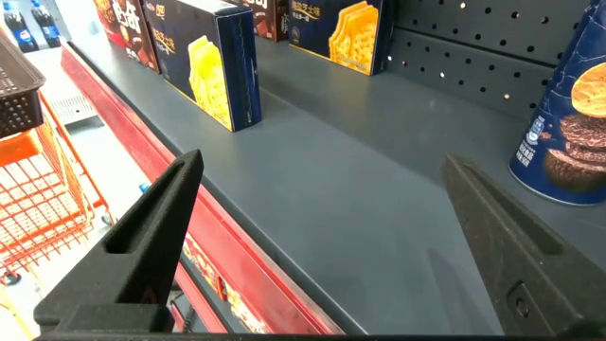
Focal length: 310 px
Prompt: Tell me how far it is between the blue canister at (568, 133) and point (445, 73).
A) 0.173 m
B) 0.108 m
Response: A) 0.173 m

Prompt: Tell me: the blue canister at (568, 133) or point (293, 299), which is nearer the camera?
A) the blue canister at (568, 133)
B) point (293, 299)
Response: B) point (293, 299)

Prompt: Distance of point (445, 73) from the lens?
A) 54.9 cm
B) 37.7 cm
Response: B) 37.7 cm

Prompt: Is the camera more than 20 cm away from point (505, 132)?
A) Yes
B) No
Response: A) Yes

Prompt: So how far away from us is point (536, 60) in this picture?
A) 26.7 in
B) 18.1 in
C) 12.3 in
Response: C) 12.3 in

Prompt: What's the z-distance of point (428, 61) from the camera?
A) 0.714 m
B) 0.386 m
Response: B) 0.386 m

